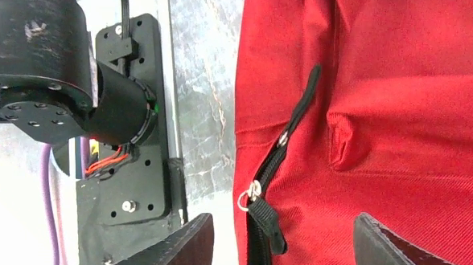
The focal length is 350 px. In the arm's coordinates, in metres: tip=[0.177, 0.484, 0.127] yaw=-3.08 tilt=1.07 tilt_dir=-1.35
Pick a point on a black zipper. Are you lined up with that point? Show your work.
Black zipper: at (266, 237)
Where the gripper would land, going straight down: (306, 222)
Error right in the picture: about -0.023 m
Error up in the picture: about -0.008 m
Picture right, in the arm's axes = (cos(yaw), sin(yaw)) = (cos(-3.08), sin(-3.08)) = (-0.998, -0.062)
Picture up, in the arm's axes = (-sin(yaw), cos(yaw)) = (0.062, -0.998)
Move = error right * picture right + error up * picture up = -0.023 * (-0.998, -0.062) + (-0.008) * (0.062, -0.998) = (0.022, 0.009) m
Goal = tip + move = (0.177, 0.484) + (0.022, 0.009) = (0.199, 0.493) m
Distance to move = sqrt(0.022^2 + 0.009^2) = 0.024 m
Lined up (within 0.02 m)? 0.024 >= 0.02, so no
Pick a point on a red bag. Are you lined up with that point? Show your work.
Red bag: at (458, 138)
Where the gripper would land, going straight down: (306, 222)
Error right in the picture: about 0.079 m
Error up in the picture: about 0.040 m
Picture right, in the arm's axes = (cos(yaw), sin(yaw)) = (cos(-3.08), sin(-3.08)) = (-0.998, -0.062)
Picture up, in the arm's axes = (-sin(yaw), cos(yaw)) = (0.062, -0.998)
Move = error right * picture right + error up * picture up = 0.079 * (-0.998, -0.062) + 0.040 * (0.062, -0.998) = (-0.076, -0.045) m
Goal = tip + move = (0.177, 0.484) + (-0.076, -0.045) = (0.101, 0.439) m
Distance to move = sqrt((-0.076)^2 + (-0.045)^2) = 0.088 m
Lined up (within 0.02 m)? 0.088 >= 0.02, so no
